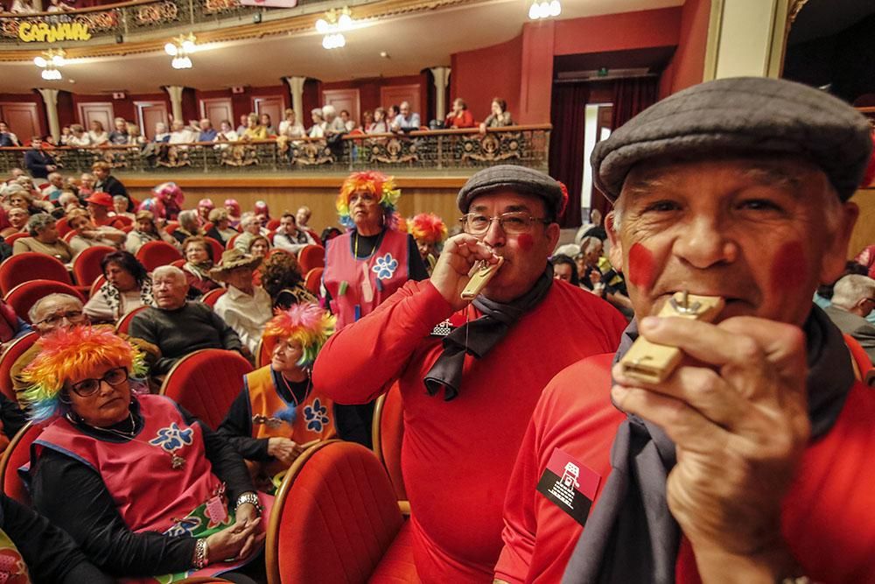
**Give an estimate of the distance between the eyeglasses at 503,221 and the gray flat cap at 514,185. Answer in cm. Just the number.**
6.8

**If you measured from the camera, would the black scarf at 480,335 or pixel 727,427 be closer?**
pixel 727,427

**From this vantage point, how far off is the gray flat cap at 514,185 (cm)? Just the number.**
97.3

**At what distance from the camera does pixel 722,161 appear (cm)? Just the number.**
52.1

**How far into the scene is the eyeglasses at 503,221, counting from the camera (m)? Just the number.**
0.993

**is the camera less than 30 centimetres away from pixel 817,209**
Nope

